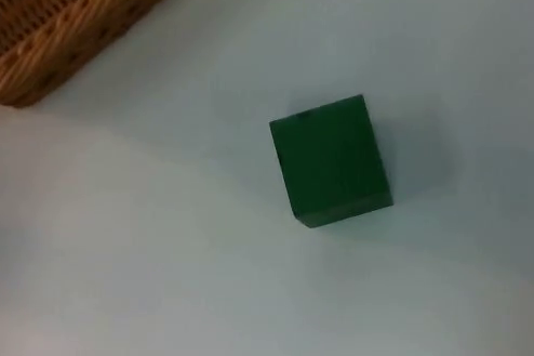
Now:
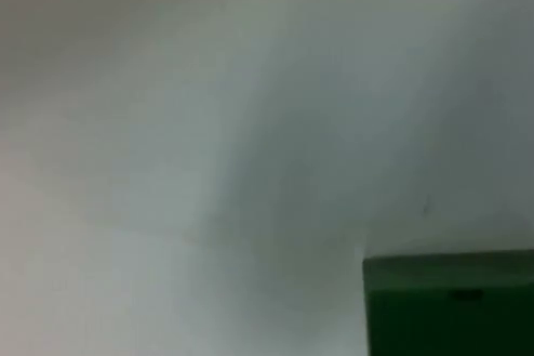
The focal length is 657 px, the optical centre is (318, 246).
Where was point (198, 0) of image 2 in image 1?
[203, 57]
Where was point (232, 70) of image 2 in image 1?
[222, 82]
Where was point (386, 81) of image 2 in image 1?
[288, 70]
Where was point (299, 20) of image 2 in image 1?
[247, 55]
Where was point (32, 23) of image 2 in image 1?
[136, 83]
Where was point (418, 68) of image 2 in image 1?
[301, 62]
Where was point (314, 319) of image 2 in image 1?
[278, 181]
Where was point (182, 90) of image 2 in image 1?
[202, 95]
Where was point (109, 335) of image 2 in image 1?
[187, 210]
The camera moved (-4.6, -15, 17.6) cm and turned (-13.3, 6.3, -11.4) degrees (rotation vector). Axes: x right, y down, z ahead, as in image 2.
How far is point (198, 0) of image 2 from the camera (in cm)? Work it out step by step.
Same point in image 1: (203, 57)
Lens distortion: small
With the camera's turn undone = (203, 57) rotated by (13.3, -6.3, 11.4) degrees = (172, -160)
Disparity in y = -160 − 0 = -160 px
Pixels from centre = -160 − 246 = -406 px
Depth = (focal length × move down − pixels from centre × move ahead) / disparity = (657 × (-15) − (-406) × 17.6) / (-160) = (-9855 − (-7145.6)) / (-160) = -2709.4 / (-160) = 16.9 cm
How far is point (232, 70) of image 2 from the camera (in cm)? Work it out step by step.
Same point in image 1: (222, 82)
Lens distortion: small
With the camera's turn undone = (222, 82) rotated by (13.3, -6.3, 11.4) degrees = (189, -124)
Disparity in y = -124 − 70 = -194 px
Pixels from centre = -124 − 246 = -370 px
Depth = (focal length × move down − pixels from centre × move ahead) / disparity = (657 × (-15) − (-370) × 17.6) / (-194) = (-9855 − (-6512)) / (-194) = -3343 / (-194) = 17.2 cm
